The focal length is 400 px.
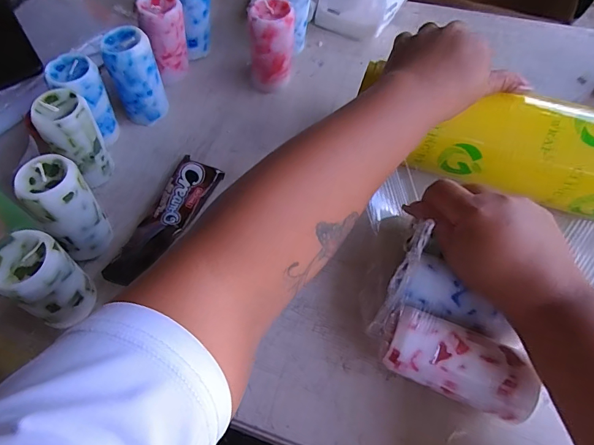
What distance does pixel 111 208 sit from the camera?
15.23 inches

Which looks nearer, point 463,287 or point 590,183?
point 463,287

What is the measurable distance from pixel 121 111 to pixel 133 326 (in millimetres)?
338

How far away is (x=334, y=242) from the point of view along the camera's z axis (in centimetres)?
26.7

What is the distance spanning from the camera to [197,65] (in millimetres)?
508

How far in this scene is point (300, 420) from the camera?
1.044 ft

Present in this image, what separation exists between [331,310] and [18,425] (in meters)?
0.258

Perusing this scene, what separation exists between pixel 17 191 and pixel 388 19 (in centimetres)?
47.2

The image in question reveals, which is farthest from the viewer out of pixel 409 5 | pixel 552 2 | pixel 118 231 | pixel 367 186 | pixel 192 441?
pixel 552 2

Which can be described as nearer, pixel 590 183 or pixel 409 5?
pixel 590 183

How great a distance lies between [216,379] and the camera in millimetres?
191

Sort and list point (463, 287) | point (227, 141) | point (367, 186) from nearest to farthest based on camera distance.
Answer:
point (367, 186), point (463, 287), point (227, 141)

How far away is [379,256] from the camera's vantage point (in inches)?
14.79

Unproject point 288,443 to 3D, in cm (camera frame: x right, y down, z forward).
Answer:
(-0.9, 16.8, 31.2)

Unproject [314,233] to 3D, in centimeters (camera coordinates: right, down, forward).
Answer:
(0.9, 0.6, 24.7)

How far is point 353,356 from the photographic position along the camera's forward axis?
0.344 metres

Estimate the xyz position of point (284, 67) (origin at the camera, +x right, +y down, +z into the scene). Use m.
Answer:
(-0.017, -0.180, 0.462)

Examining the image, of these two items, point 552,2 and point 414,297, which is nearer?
point 414,297

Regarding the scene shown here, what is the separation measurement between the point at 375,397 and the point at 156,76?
0.374m

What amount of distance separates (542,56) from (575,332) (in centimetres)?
42.1

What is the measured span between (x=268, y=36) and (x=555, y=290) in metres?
0.336

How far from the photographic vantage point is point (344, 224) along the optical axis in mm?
270

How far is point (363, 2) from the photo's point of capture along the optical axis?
20.04 inches
